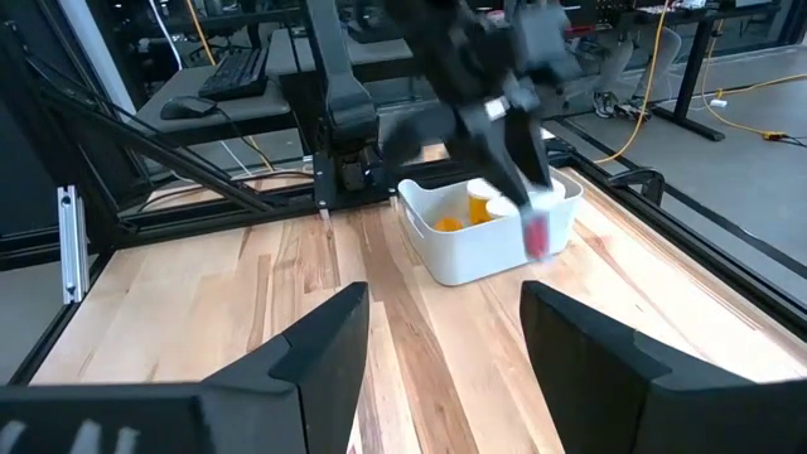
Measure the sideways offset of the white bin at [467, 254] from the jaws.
right by 47 millimetres
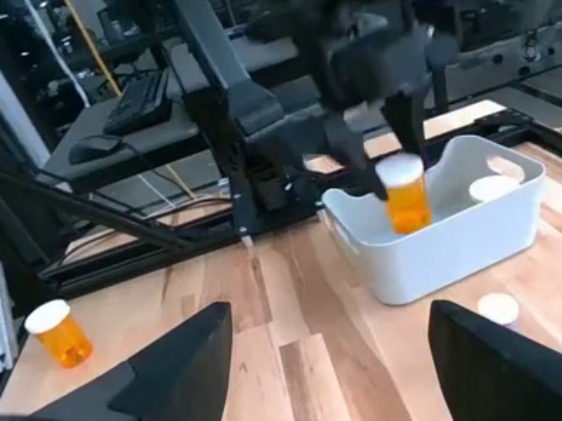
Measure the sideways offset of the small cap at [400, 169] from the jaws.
right by 85 millimetres
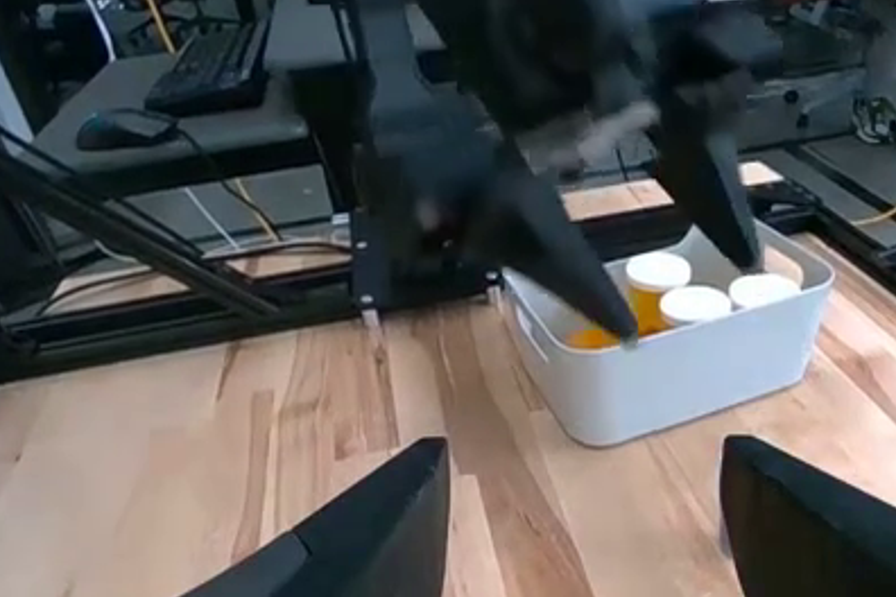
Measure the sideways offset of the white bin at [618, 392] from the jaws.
right by 43 millimetres
